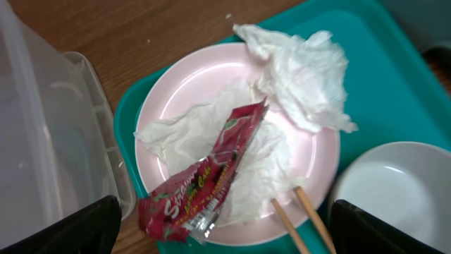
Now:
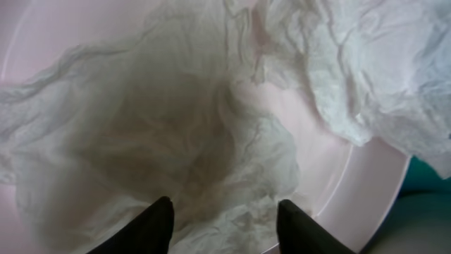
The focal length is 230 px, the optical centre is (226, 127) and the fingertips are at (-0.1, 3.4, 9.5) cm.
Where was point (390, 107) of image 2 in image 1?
[318, 109]
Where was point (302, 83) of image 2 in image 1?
[280, 107]
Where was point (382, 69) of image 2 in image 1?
[309, 95]
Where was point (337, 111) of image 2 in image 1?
[299, 117]
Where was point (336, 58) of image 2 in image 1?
[287, 93]
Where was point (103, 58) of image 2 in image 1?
[202, 107]
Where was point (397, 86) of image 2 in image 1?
[318, 100]
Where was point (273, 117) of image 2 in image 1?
[273, 124]
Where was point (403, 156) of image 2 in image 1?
[334, 131]
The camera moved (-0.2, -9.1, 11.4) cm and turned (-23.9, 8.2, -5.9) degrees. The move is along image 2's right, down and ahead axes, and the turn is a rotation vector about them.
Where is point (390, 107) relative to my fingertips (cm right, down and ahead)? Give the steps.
Same point in image 1: (318, 109)
Lens distortion: small
With the camera's turn undone = (318, 109) rotated by (23.9, -8.2, 5.9) degrees = (296, 16)
Shift in x = 296 - 390 = -94 px
Pixels from centre = 296 - 226 = 70 px
Depth = (focal length * move right - pixels from centre * move ahead) / shift = (230 * (-0.2) - 70 * 11.4) / (-94) = (-46 - 798) / (-94) = -844 / (-94) = 9.0 cm
Right of the camera = (x - centre x) * depth / focal length = (390 - 226) * 9.0 / 230 = 6.4 cm
Down from the camera = (y - centre y) * depth / focal length = (107 - 127) * 9.0 / 230 = -0.8 cm
Offset = (right, down, depth) - fingertips = (6.4, -0.8, 9.0) - (-0.1, 3.4, 9.5) = (6.5, -4.2, -0.5) cm
Would the fingertips close on that exact spot? no
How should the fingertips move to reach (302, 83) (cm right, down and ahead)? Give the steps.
Same point in image 1: (280, 107)
Lens distortion: small
With the camera's turn undone = (280, 107) rotated by (23.9, -8.2, 5.9) degrees = (258, 7)
Shift in y = 7 - 83 = -76 px
Pixels from centre = 7 - 127 = -120 px
Depth = (focal length * move down - pixels from centre * move ahead) / shift = (230 * (-9.1) - (-120) * 11.4) / (-76) = (-2093 - (-1368)) / (-76) = -725 / (-76) = 9.5 cm
Right of the camera = (x - centre x) * depth / focal length = (302 - 226) * 9.5 / 230 = 3.1 cm
Down from the camera = (y - centre y) * depth / focal length = (83 - 127) * 9.5 / 230 = -1.8 cm
Offset = (right, down, depth) - fingertips = (3.1, -1.8, 9.5) - (-0.1, 3.4, 9.5) = (3.2, -5.2, 0.0) cm
Would the fingertips close on that exact spot? no
